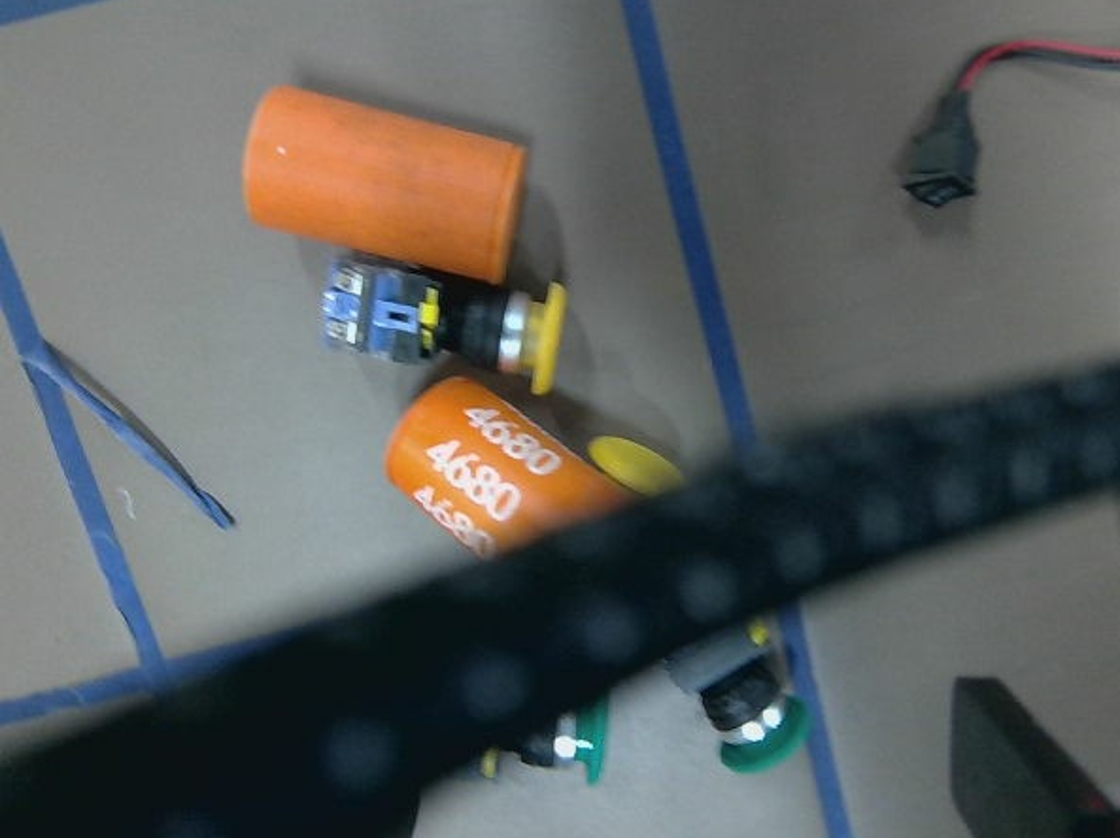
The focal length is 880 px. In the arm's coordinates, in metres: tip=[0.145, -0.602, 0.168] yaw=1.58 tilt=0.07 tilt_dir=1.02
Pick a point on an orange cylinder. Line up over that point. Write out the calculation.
Orange cylinder: at (342, 172)
Going straight down, the gripper lands at: (653, 606)
Error right in the picture ~ -0.085 m
Error up in the picture ~ 0.108 m
Picture right, in the arm's axes = (cos(yaw), sin(yaw)) = (cos(1.58), sin(1.58)) = (-0.009, 1.000)
Picture up, in the arm's axes = (-sin(yaw), cos(yaw)) = (-1.000, -0.009)
Move = error right * picture right + error up * picture up = -0.085 * (-0.009, 1.000) + 0.108 * (-1.000, -0.009) = (-0.107, -0.086) m
New position = tip + move = (0.145, -0.602) + (-0.107, -0.086) = (0.038, -0.688) m
Distance to move = sqrt((-0.107)**2 + (-0.086)**2) = 0.137 m
Lined up already (within 0.02 m)? 0.137 >= 0.02, so no
